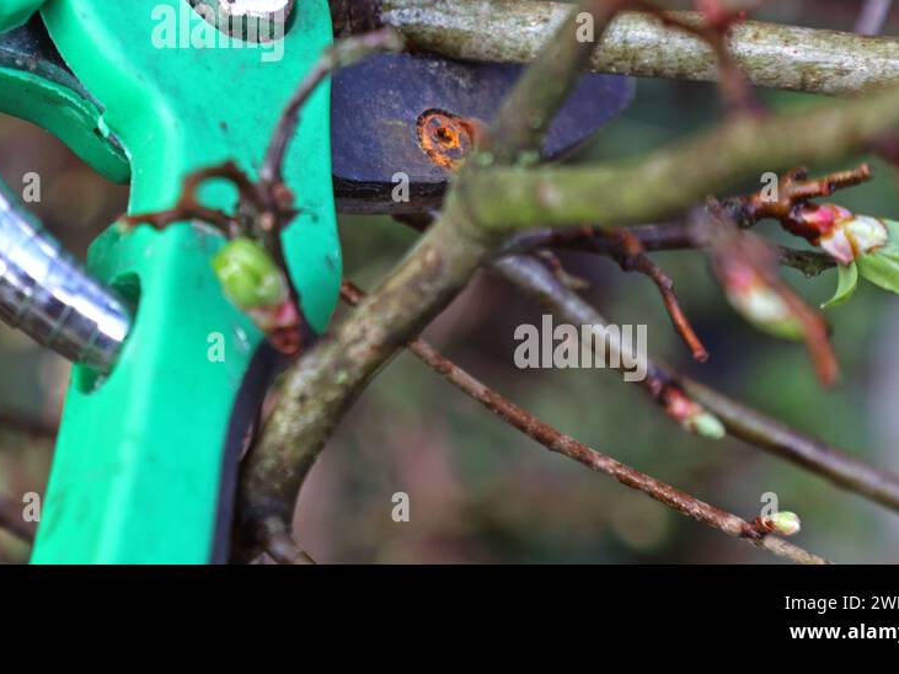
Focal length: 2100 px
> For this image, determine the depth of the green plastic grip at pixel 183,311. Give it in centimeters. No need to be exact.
21 centimeters.
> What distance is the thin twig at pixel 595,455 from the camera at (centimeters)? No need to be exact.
22 centimeters.
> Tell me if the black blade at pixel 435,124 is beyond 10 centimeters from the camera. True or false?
True.
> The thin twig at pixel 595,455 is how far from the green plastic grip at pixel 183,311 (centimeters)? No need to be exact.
5 centimeters.
